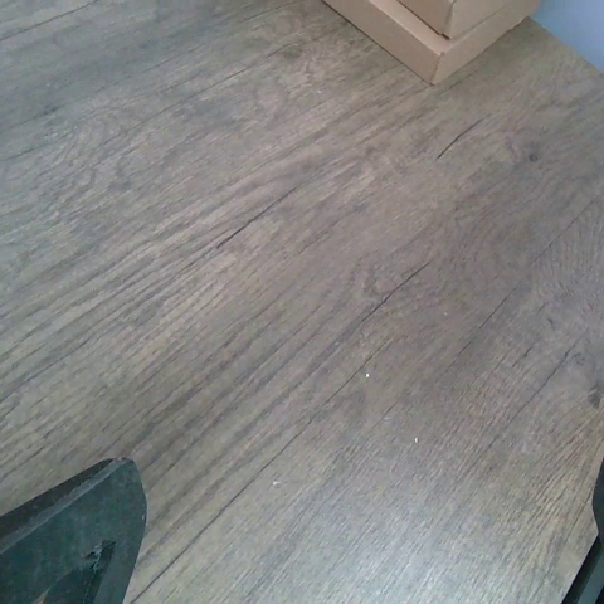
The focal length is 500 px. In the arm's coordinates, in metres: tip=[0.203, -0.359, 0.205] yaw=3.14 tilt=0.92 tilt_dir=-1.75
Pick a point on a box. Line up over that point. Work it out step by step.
Box: at (432, 55)
Spot straight below the gripper: (287, 528)
Offset right in the picture ≈ 0.094 m
Offset up in the picture ≈ 0.360 m
Picture right, in the arm's axes = (cos(yaw), sin(yaw)) = (cos(3.14), sin(3.14)) = (-1.000, 0.002)
Picture up, in the arm's axes = (-sin(yaw), cos(yaw)) = (-0.002, -1.000)
Move = offset right · picture right + offset up · picture up = 0.094 · (-1.000, 0.002) + 0.360 · (-0.002, -1.000) = (-0.095, -0.360) m
Target = tip + move = (0.203, -0.359) + (-0.095, -0.360) = (0.108, -0.719) m
Length of the move = √((-0.095)² + (-0.360)²) = 0.372 m
Lined up before the move (within 0.02 m)? 0.372 ≥ 0.02, so no
